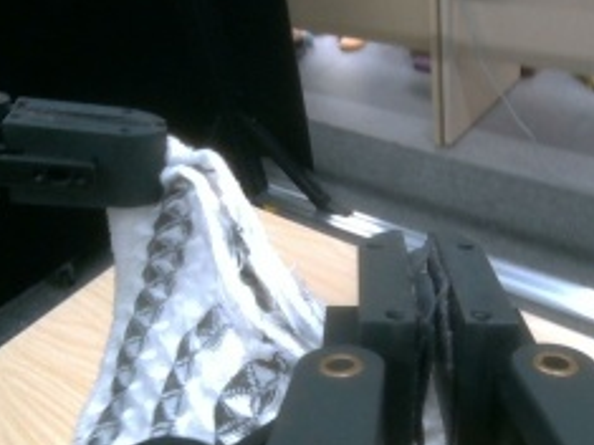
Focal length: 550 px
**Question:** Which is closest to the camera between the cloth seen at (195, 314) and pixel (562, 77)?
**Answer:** The cloth seen at (195, 314), it seems.

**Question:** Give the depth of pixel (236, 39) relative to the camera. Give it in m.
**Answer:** Pixel (236, 39) sits about 1.449 m away.

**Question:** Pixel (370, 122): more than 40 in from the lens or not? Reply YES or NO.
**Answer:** YES

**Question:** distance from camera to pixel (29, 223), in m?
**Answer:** Its depth is about 1.400 m.

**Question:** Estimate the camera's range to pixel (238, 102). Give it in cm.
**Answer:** 157.9 cm from the camera.

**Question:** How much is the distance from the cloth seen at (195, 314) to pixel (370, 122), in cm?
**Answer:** Just about 189.0 cm.

